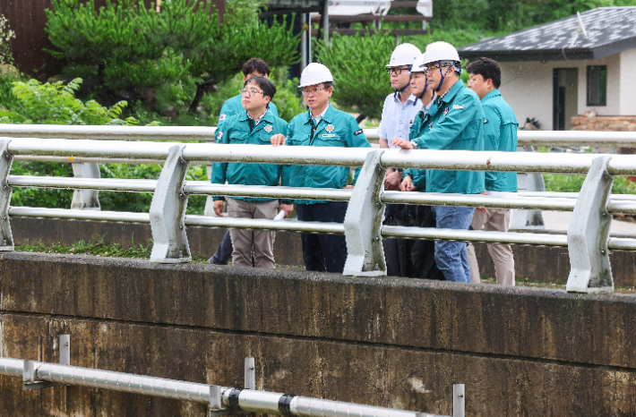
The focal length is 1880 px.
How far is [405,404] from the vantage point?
31.6 feet

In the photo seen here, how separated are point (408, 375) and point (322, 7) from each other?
52.2m

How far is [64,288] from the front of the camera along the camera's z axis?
11625 millimetres

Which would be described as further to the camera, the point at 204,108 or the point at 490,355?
the point at 204,108

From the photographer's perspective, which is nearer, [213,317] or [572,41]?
[213,317]

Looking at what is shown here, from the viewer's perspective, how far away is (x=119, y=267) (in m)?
11.2

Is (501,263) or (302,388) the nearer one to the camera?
(302,388)

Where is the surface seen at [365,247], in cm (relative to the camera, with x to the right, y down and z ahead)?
(25, 21, 1001)

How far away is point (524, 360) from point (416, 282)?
2.91 ft

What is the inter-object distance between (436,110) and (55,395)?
9.73 ft

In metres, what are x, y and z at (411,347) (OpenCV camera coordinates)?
(0.48, 0.71, 9.59)

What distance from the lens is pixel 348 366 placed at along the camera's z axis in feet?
32.6

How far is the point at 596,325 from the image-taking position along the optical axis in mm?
8609

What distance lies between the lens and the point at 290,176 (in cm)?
1317

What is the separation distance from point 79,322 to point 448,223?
234cm

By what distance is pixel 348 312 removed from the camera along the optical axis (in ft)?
32.5

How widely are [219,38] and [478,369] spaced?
29.6 meters

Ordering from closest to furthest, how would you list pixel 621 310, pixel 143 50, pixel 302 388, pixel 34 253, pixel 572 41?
pixel 621 310 → pixel 302 388 → pixel 34 253 → pixel 143 50 → pixel 572 41

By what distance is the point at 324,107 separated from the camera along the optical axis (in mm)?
13016

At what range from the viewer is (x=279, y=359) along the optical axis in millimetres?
10320

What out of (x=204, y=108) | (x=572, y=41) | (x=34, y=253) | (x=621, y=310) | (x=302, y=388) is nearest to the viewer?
(x=621, y=310)

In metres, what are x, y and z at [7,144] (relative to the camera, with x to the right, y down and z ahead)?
(-2.02, -0.42, 12.23)

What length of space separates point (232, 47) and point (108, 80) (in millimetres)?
2987
